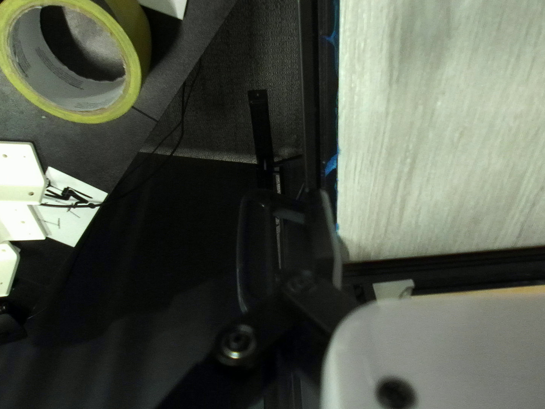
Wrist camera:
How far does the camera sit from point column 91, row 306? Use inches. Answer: 31.1 inches
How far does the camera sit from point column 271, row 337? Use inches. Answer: 3.9 inches
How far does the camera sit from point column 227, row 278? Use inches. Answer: 34.1 inches
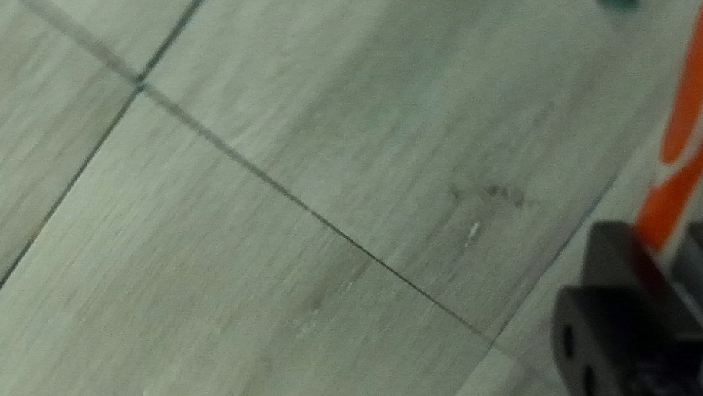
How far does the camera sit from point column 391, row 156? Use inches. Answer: 14.8 inches
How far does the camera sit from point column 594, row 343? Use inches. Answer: 5.2 inches
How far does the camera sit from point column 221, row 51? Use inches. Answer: 11.6 inches
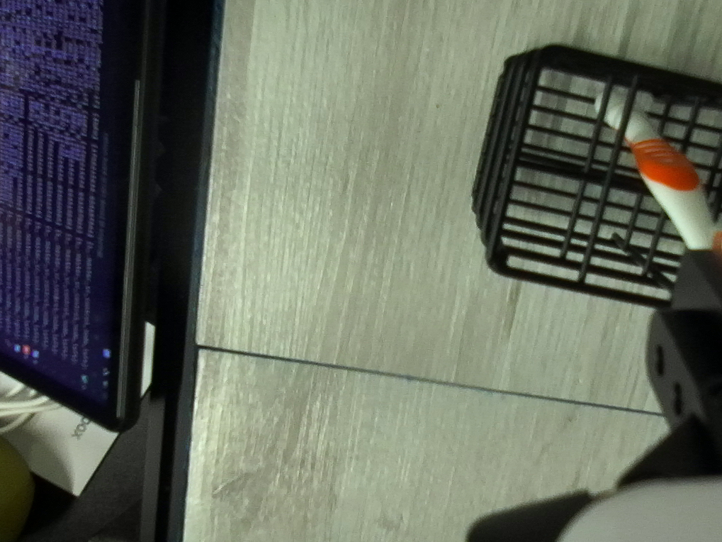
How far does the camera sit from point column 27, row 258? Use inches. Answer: 13.1 inches
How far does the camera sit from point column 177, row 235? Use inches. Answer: 12.3 inches
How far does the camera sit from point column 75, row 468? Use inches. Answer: 19.5 inches
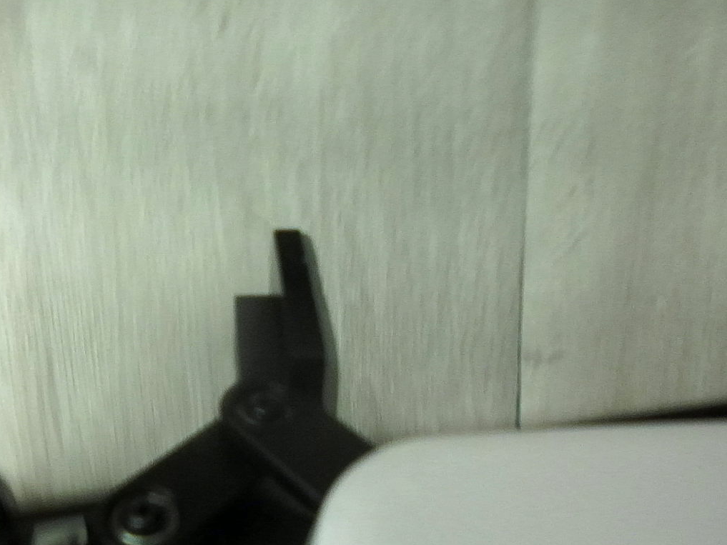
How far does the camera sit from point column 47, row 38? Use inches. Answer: 12.6 inches
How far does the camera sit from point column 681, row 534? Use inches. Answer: 3.1 inches
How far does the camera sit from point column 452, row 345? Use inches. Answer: 17.4 inches
